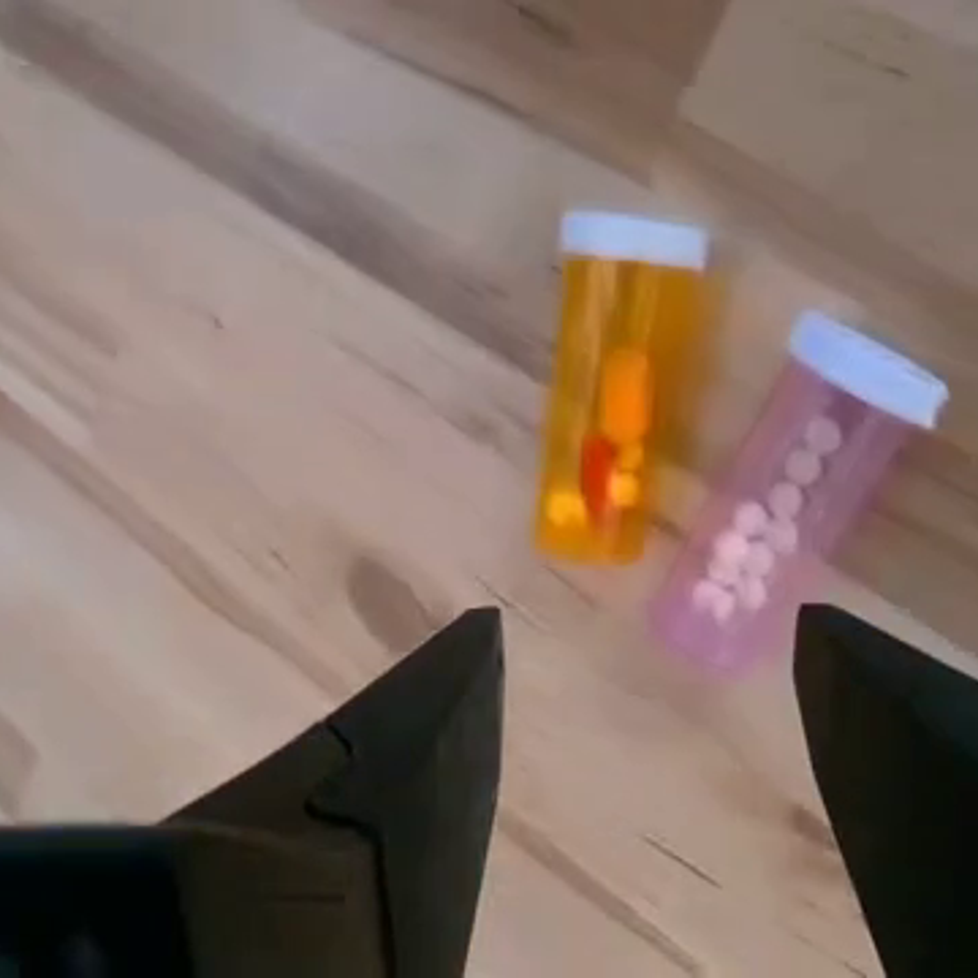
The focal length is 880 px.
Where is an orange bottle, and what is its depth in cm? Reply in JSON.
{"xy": [620, 387], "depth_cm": 16.7}
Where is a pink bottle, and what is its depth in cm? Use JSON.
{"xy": [791, 490], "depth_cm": 16.3}
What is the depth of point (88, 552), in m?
0.248
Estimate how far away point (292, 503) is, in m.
0.214
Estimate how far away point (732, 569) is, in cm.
16.9
